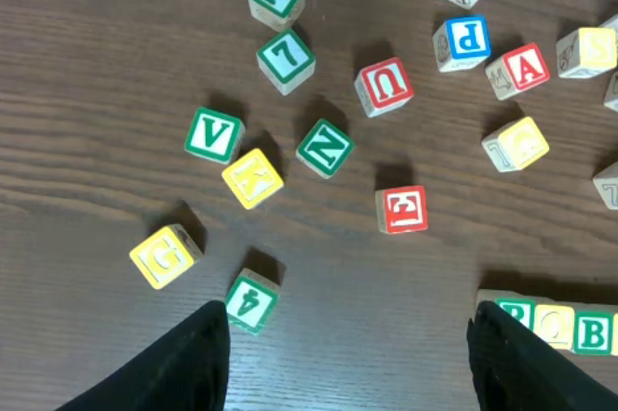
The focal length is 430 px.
Prompt: The yellow-faced wooden cube at pixel (167, 252) is to the right of the end effector, true?
Response: No

Prompt: Say whether the arm needs to shift left or right to align with the green block at pixel (324, 151).
Response: Left

Prompt: Left or right: where is the red-lettered cube at pixel (383, 85) relative to the jaws?
Response: Right

Prompt: tcp to the red-lettered cube at pixel (383, 85) along the approach axis, how far
Response: 0.225 m

